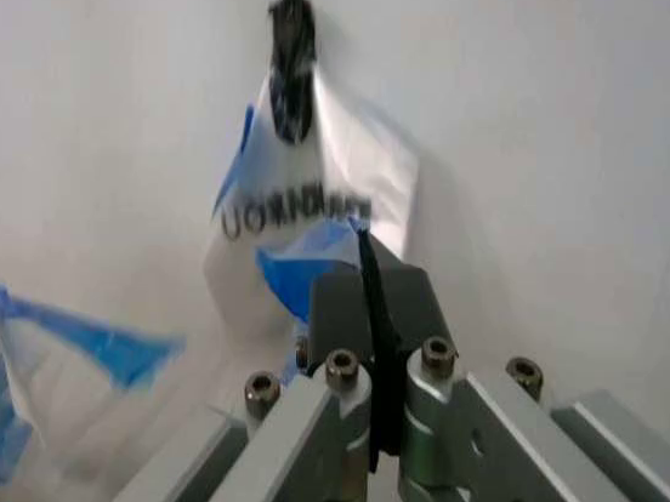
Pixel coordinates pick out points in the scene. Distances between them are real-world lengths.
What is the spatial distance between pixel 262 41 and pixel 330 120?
11.2 cm

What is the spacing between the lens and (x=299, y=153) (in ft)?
1.541

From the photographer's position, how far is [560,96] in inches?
15.92

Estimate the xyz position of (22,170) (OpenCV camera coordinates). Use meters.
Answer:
(-0.493, -0.095, 0.595)

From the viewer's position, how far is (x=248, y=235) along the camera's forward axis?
47.6 centimetres

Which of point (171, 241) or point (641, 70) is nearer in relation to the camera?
point (641, 70)

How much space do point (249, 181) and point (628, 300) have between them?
438 mm

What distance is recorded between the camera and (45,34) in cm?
52.1

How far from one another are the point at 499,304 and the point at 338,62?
28.4 cm

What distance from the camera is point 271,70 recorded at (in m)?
0.442

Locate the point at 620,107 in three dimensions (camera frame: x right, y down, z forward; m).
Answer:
(0.279, -0.106, 0.396)

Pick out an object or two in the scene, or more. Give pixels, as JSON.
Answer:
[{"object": "blue strip", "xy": [304, 266]}]

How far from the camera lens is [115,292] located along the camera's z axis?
61.5 cm

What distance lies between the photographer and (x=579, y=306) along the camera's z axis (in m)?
0.454

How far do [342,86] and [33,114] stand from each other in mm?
469

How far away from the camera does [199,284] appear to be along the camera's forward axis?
1.870ft

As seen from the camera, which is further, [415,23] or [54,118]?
[54,118]
